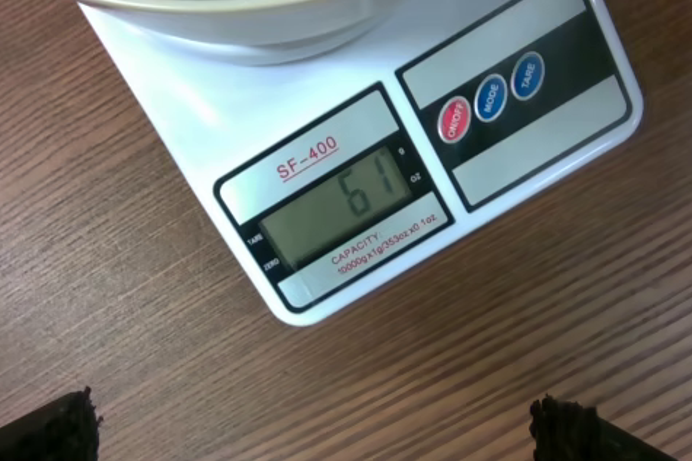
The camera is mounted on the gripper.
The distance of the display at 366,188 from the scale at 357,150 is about 0.013m.
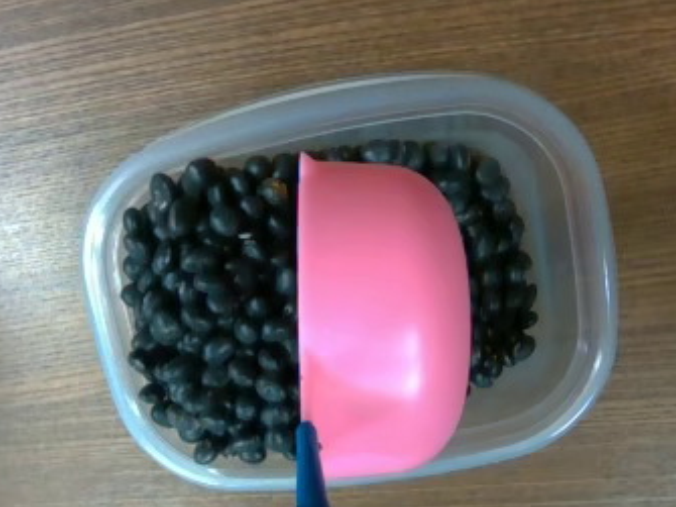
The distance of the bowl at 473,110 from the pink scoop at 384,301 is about 0.074m.
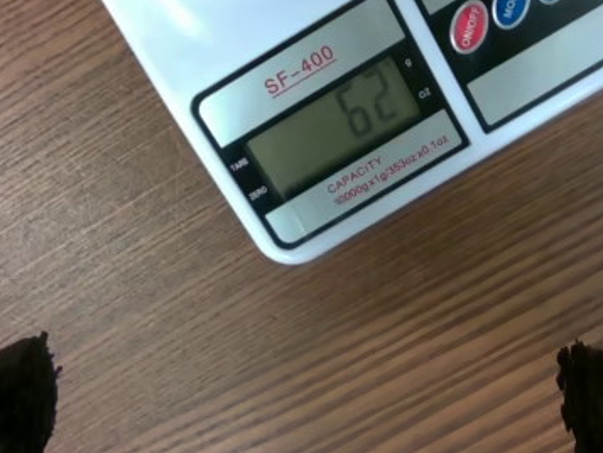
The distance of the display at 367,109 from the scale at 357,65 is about 0.013m.
